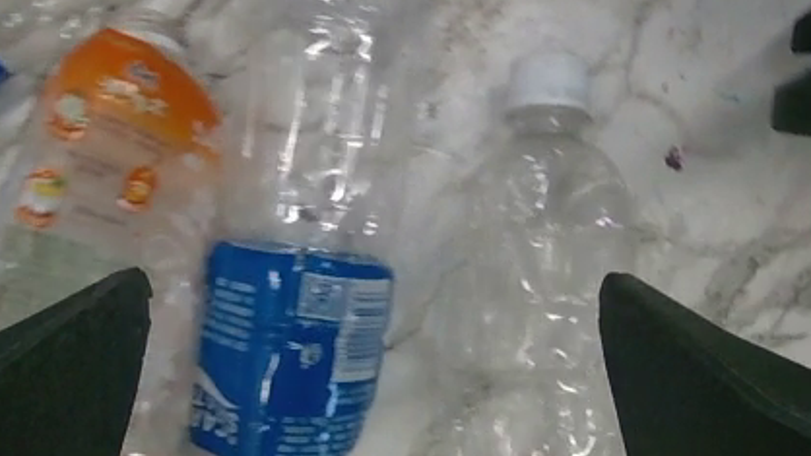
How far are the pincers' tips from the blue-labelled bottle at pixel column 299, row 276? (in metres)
0.087 metres
